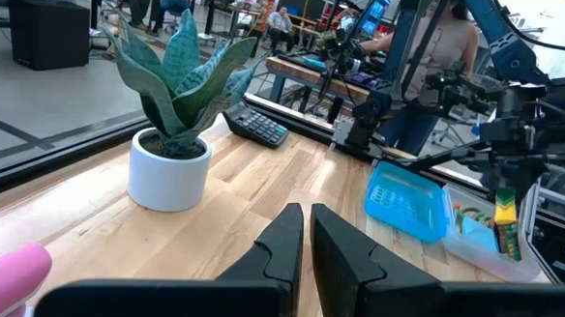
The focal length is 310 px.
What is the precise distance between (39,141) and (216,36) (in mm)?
3389

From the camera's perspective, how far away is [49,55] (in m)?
2.695

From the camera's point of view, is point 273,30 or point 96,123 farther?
point 273,30

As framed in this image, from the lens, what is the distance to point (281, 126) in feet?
2.466

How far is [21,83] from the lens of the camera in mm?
2400

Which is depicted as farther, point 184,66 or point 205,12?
point 205,12

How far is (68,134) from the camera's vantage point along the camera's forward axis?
1943 mm

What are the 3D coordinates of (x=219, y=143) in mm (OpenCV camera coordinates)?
(-125, -29, 618)

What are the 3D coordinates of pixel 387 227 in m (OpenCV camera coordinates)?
(0.174, 0.115, 0.517)

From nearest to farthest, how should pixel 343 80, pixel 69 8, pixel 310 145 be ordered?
pixel 310 145 < pixel 343 80 < pixel 69 8

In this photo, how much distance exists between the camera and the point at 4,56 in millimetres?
2782

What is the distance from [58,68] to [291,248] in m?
3.525

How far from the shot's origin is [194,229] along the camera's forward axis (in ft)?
1.252

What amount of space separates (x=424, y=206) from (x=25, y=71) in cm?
328.9

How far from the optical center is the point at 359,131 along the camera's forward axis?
76.3cm

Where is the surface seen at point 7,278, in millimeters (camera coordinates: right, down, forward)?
(-162, 71, 181)

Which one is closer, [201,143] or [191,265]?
[191,265]

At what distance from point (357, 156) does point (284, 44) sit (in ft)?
13.334

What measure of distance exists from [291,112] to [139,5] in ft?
13.919

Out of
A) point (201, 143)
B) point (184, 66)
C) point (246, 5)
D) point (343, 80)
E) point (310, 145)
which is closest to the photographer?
point (184, 66)

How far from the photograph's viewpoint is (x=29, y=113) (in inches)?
80.39

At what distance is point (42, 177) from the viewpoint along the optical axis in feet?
1.247

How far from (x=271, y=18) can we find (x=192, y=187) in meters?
4.464
